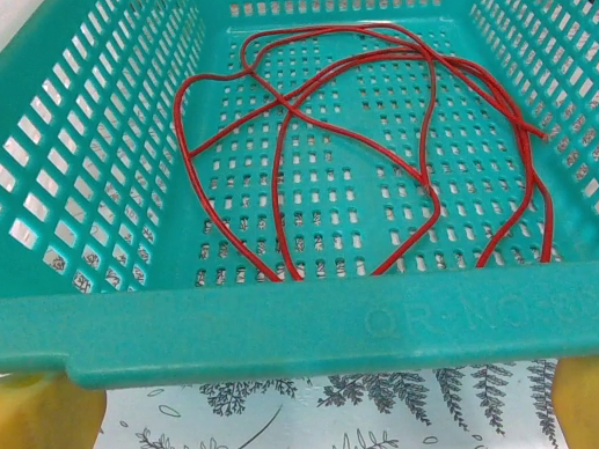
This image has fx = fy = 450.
pixel (x=0, y=233) observed depth	124mm.
pixel (x=0, y=233) to pixel (x=45, y=319) dist	62mm.
closest to lens, pixel (x=517, y=368) or pixel (x=425, y=332)	Pixel (x=425, y=332).
pixel (x=498, y=129) behind pixel (x=45, y=319) (depth)	183mm.
Euclidean pixel (x=115, y=340)–pixel (x=498, y=129)	249mm.
depth to pixel (x=247, y=368)	71mm.
distance camera to pixel (x=115, y=340)	74mm.
